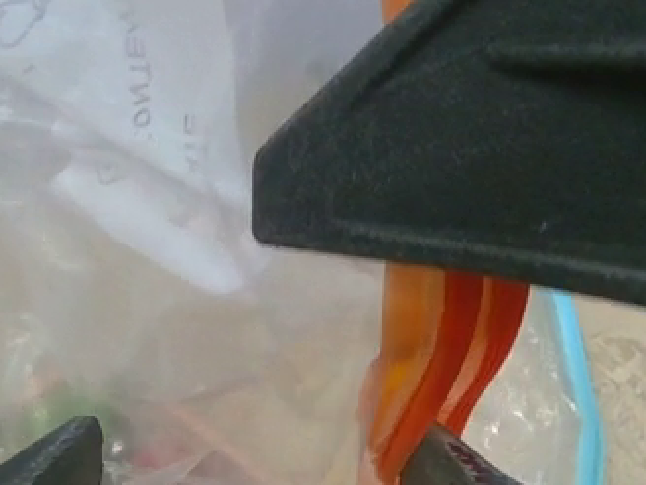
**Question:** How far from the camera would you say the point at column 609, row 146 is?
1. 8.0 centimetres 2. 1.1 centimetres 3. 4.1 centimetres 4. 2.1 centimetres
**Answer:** 1.

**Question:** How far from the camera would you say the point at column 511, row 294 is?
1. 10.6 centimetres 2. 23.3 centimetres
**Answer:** 1.

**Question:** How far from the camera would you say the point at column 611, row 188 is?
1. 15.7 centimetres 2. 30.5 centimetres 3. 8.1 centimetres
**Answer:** 3.

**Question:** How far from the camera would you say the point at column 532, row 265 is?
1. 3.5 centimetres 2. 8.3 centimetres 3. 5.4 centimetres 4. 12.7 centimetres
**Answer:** 2.

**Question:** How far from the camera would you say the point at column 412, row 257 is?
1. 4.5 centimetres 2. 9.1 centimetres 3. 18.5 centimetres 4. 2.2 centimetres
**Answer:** 2.

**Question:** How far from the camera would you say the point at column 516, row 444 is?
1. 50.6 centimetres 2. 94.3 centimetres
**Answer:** 1.

